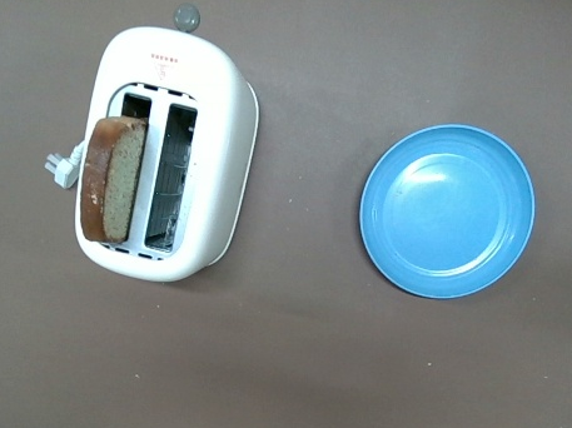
Which side, left or right, should the arm veer to deliberately nudge the toaster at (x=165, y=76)?
[A] right
[B] left
B
Should the camera pan right to bring the toaster to the centre of the shot?
[A] yes
[B] no
B
